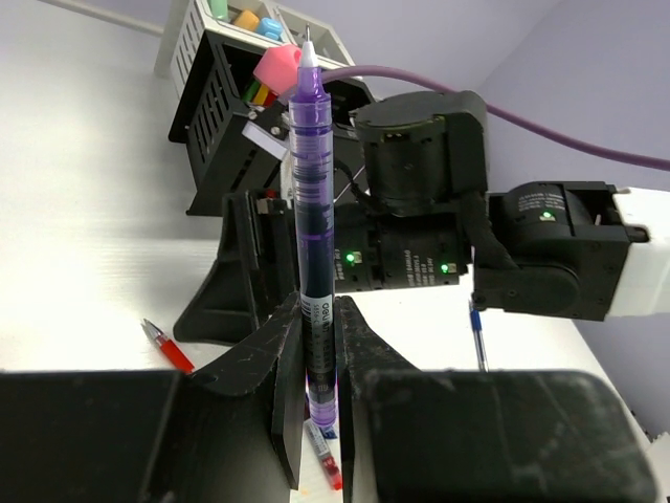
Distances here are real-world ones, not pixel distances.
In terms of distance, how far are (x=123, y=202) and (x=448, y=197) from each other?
28.9 centimetres

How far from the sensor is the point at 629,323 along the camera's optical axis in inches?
27.09

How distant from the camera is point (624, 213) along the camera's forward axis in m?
0.216

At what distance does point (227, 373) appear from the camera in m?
0.077

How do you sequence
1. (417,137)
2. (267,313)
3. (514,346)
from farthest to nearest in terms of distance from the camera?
1. (514,346)
2. (267,313)
3. (417,137)

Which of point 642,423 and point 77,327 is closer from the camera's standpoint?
point 77,327

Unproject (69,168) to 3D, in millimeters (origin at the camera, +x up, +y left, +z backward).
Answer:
(78, 233, -353)

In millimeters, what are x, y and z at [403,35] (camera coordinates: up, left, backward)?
(392, -116, -719)

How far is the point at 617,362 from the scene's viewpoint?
27.61 inches

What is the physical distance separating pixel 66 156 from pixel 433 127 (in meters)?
0.328

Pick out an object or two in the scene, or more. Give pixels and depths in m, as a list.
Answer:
- pink marker (277, 64): 0.354 m
- purple pen (312, 210): 0.098 m

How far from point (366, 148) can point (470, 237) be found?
7.4cm

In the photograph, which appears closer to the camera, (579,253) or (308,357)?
(308,357)

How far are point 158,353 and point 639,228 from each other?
31.8 centimetres

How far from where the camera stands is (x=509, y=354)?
1.799 ft

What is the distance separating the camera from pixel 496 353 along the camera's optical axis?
21.03 inches

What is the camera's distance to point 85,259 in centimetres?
31.6

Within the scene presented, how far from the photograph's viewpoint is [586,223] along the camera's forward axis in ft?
0.699
